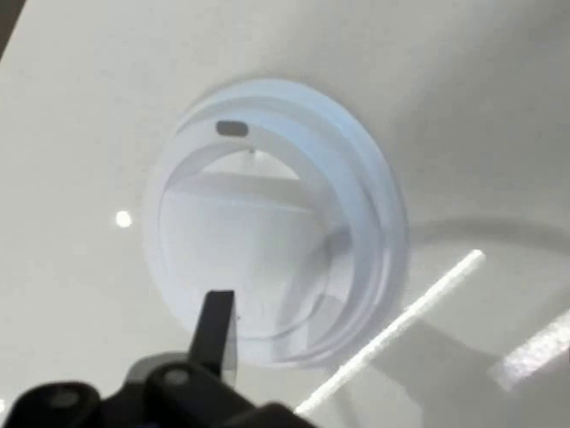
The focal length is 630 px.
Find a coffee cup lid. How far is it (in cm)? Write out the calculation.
Pixel: (273, 232)
Edges: (162, 158), (400, 294)
Apparent size = √((400 − 162)² + (294 − 158)²) = 274 px
Physical size ≈ 8.7 cm
Distance from the camera = focal length × physical size / apparent size = 630 × 8.7 / 274 = 20.0 cm
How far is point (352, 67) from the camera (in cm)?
18.0
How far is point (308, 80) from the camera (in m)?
0.186
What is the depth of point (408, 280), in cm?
18.9
